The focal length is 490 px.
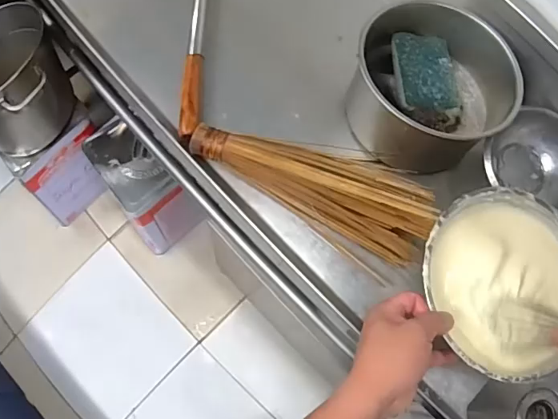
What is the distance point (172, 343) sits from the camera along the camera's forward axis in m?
1.258

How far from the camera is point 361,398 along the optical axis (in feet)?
1.223

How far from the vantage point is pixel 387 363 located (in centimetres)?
38.6

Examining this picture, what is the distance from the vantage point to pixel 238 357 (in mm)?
1261

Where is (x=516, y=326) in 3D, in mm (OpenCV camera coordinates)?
(258, 125, 484)

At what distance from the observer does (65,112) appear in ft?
3.513

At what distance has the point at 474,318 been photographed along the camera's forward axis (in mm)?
486

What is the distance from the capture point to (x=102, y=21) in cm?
65.5

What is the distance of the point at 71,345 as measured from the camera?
48.55 inches

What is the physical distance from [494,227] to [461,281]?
0.076m

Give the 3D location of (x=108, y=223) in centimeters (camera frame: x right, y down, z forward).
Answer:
(-50.4, 2.6, 139.1)

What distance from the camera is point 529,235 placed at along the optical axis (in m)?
0.508

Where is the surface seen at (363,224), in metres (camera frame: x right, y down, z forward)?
(0.094, 0.017, 0.547)
